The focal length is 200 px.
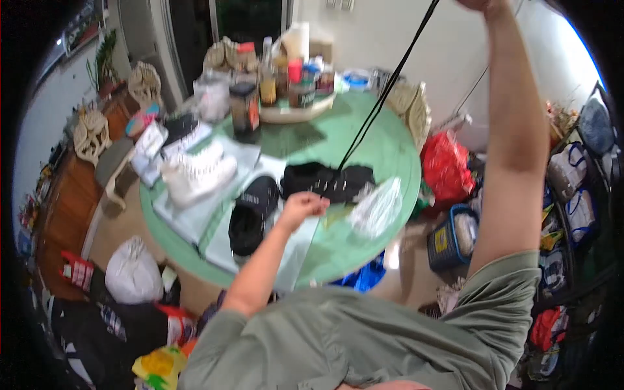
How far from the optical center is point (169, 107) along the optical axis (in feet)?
4.741

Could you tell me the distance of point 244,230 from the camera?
458mm

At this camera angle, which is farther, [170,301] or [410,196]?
[170,301]

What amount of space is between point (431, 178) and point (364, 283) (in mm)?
912

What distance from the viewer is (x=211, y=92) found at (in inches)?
26.78

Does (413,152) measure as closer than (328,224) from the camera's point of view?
No

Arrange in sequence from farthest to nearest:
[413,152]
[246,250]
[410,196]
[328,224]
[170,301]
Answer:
[170,301]
[413,152]
[410,196]
[328,224]
[246,250]

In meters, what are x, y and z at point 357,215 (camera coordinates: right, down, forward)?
(0.106, 0.041, 0.564)

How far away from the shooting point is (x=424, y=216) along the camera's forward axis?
1536 mm

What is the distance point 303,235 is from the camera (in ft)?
1.873

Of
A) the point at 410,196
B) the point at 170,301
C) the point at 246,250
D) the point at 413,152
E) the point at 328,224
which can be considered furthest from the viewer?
the point at 170,301

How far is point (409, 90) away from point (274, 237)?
98.3cm

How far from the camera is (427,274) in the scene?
1.262 meters

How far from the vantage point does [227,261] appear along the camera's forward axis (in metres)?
0.523

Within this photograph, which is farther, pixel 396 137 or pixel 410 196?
pixel 396 137

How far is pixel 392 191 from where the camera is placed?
605 mm

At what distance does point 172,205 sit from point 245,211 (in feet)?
1.172

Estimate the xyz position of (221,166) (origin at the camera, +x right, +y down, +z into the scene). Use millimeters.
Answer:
(-328, -116, 607)

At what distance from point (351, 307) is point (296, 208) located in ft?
0.808

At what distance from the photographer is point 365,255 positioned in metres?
0.571

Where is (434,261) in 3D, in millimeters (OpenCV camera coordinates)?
(841, 438, 1252)

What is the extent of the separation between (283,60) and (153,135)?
2.131ft

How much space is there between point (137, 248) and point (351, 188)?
4.356 ft
